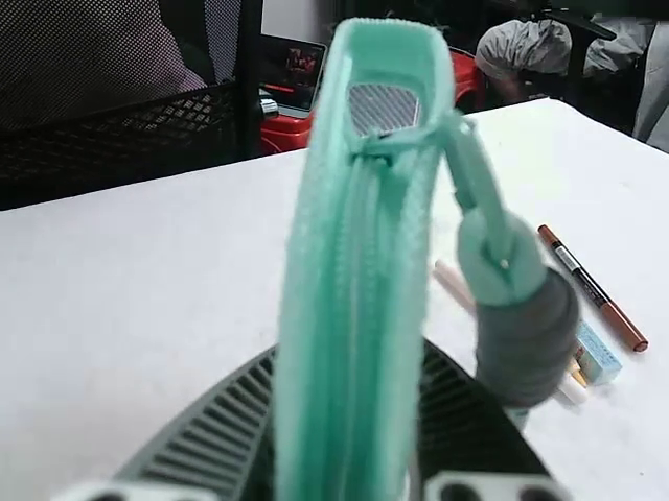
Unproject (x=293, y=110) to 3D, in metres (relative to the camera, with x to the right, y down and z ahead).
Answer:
(-0.107, -0.366, 1.248)

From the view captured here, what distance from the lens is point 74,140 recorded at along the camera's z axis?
2.095 feet

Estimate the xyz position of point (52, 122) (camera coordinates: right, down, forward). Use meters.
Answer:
(-0.365, -0.164, 0.615)

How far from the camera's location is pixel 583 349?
0.32m

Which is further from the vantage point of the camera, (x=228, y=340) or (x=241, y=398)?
(x=228, y=340)

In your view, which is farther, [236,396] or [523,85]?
[523,85]

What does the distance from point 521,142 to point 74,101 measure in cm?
57.2

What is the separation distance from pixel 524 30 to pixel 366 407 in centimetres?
182.5

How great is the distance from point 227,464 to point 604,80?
73.54 inches

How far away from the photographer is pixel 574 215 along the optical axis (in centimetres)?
46.2

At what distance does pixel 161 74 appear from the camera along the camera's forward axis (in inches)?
26.10

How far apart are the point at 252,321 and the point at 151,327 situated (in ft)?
0.23

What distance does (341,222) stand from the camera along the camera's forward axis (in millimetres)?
94

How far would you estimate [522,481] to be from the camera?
0.08 metres

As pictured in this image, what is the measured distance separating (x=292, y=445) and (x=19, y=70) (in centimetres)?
65.3

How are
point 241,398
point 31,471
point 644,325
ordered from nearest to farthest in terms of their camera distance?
point 241,398 < point 31,471 < point 644,325

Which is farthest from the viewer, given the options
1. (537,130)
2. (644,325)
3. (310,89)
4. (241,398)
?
(310,89)

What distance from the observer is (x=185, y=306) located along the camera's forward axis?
350 mm

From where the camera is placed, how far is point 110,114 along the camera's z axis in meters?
0.65

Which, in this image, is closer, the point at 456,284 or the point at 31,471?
the point at 31,471

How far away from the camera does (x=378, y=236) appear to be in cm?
9.4

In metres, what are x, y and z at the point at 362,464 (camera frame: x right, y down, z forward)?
(0.005, 0.040, 0.088)

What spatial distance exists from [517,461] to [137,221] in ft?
1.34
